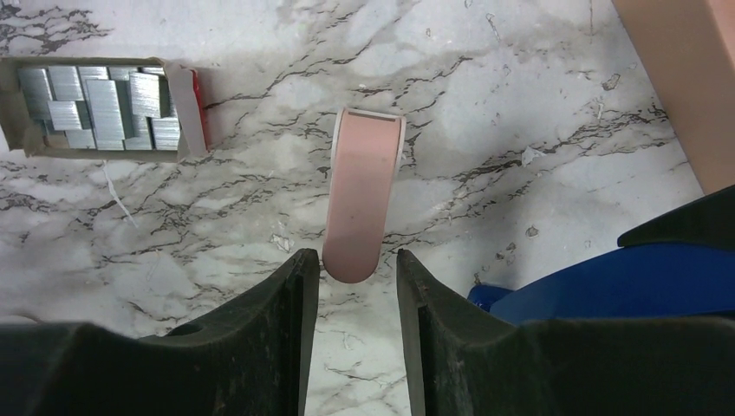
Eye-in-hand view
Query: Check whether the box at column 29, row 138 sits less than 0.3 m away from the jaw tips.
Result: yes
